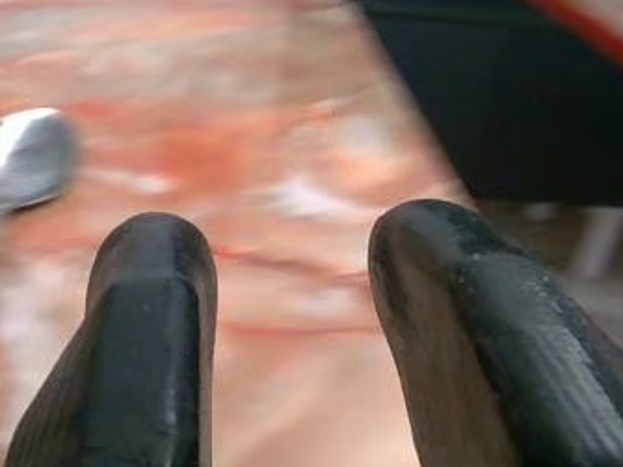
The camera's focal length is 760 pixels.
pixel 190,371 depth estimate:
0.063 m.
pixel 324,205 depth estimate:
0.313 m.
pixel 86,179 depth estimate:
0.305 m.
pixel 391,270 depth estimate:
0.098 m.
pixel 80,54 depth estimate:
0.458 m.
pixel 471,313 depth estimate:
0.070 m.
